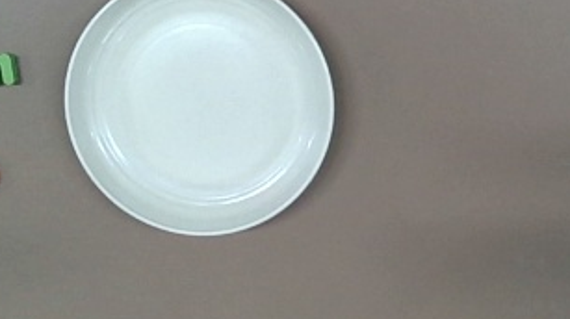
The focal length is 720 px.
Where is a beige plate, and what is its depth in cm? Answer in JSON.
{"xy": [199, 102], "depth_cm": 55.3}
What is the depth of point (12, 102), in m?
0.556
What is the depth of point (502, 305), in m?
0.586
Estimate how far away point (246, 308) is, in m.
0.587
